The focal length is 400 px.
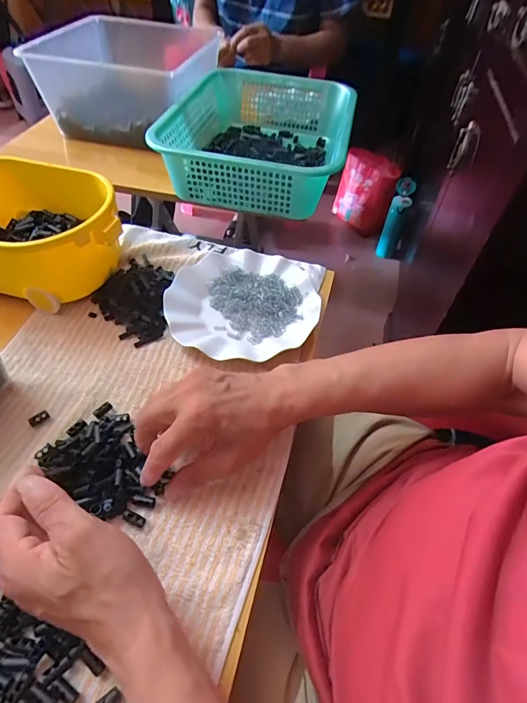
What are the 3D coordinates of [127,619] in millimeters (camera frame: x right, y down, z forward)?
(-78, 154, 228)

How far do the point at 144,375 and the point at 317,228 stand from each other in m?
1.228

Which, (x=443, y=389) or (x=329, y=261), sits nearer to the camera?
(x=443, y=389)

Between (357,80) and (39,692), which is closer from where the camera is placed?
(39,692)

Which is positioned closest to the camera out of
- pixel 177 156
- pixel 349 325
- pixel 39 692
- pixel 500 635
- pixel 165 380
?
pixel 500 635

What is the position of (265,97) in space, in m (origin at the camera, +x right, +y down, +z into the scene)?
(0.004, -0.518, 0.808)

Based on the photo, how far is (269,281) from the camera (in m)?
0.511

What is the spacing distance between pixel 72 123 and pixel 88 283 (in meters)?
0.481

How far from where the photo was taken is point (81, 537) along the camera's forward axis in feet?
0.789

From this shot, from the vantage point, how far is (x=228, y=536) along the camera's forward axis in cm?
33.2

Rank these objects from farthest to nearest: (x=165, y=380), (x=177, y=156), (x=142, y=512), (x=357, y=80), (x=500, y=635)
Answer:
(x=357, y=80) → (x=177, y=156) → (x=165, y=380) → (x=142, y=512) → (x=500, y=635)

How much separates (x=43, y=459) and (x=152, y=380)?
12.5 centimetres

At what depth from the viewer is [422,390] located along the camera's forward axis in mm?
362

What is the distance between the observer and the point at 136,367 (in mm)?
437

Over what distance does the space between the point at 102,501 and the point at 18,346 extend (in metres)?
0.224

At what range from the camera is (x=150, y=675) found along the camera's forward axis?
0.218m

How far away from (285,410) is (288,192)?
1.259ft

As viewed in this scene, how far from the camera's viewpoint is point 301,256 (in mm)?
1450

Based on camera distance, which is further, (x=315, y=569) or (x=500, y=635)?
(x=315, y=569)

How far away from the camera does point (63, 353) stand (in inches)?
17.50

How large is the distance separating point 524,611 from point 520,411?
216mm

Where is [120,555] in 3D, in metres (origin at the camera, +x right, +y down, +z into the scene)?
(-0.088, 0.126, 0.245)

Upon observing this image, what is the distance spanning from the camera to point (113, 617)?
0.228 meters
